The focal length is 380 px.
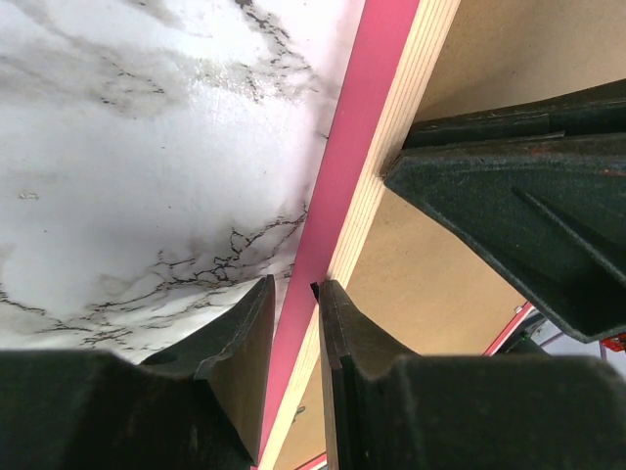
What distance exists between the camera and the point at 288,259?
0.522 ft

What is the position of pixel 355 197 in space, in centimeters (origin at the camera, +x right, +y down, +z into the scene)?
(1.3, -1.4, 12.9)

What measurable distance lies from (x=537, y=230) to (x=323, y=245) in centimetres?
7.1

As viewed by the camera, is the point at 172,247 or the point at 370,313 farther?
the point at 370,313

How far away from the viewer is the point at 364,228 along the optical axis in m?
0.141

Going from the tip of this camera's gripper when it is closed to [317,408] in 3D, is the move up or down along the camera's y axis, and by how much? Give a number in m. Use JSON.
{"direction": "down", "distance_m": 0.095}

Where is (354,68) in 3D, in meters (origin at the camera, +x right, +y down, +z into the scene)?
(0.012, -0.051, 0.114)

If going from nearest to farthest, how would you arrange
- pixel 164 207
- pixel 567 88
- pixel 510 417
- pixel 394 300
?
pixel 510 417
pixel 164 207
pixel 567 88
pixel 394 300

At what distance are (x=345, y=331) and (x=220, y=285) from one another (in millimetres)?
72

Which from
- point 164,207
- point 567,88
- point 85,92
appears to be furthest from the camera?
point 567,88

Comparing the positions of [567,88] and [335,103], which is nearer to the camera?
[335,103]

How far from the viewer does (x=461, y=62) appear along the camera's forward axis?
12.7cm

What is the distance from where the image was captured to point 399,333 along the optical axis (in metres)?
0.254

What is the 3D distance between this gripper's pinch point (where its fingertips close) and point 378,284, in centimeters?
5.9

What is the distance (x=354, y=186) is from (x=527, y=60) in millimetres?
87

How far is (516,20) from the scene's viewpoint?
12.9cm

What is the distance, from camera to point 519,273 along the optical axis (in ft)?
0.388

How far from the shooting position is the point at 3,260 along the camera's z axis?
0.317 ft

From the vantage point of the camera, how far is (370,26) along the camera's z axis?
0.106 m

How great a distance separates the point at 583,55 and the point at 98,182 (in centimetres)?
19.3

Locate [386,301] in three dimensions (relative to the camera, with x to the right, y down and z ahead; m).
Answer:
(0.039, 0.034, 0.211)

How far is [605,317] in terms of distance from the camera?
11.0 centimetres

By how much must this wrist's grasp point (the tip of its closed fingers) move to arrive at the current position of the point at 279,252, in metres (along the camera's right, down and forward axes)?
(-0.008, -0.014, 0.004)

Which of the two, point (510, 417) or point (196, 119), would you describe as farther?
point (196, 119)

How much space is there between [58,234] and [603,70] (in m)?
0.230

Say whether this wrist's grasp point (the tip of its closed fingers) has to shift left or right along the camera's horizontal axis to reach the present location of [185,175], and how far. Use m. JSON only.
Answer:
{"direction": "left", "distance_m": 0.031}

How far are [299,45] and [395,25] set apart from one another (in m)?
0.026
